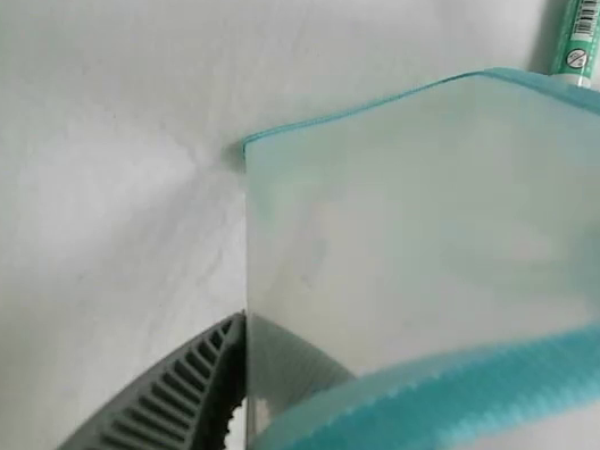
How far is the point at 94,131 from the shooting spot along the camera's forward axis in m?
0.264

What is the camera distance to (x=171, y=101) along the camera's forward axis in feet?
0.877

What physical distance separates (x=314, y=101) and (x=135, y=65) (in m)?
0.096

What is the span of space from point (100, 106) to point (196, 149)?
0.054 metres

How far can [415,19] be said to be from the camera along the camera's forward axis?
10.99 inches

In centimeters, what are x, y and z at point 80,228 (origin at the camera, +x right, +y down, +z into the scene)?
(-11.5, 0.2, 26.4)

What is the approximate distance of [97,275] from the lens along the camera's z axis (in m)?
0.265

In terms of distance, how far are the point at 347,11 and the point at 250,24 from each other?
0.171 ft

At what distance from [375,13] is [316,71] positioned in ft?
0.146

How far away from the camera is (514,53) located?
0.932 feet

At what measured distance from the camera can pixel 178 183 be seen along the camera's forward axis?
0.880ft

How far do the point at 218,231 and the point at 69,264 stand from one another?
7.9 centimetres

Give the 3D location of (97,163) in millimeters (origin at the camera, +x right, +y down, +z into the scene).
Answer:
(-106, -32, 264)

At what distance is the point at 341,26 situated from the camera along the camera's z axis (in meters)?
0.275

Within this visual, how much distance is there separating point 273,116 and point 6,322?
0.176m

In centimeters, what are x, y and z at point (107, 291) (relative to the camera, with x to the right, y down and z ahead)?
(-10.1, 3.5, 26.5)

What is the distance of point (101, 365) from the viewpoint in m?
0.266

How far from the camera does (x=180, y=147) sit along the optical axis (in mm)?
268
